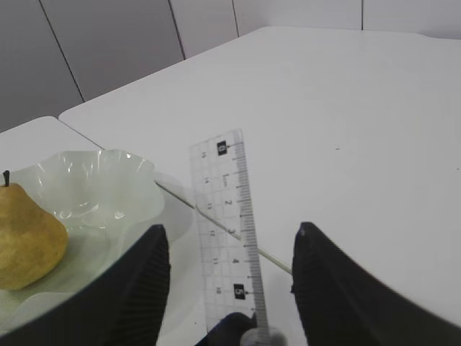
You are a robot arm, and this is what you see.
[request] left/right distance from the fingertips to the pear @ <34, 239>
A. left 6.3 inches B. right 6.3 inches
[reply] A.
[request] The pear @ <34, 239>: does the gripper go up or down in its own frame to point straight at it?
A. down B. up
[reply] A.
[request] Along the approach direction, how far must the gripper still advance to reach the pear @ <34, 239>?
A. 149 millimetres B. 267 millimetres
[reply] A.
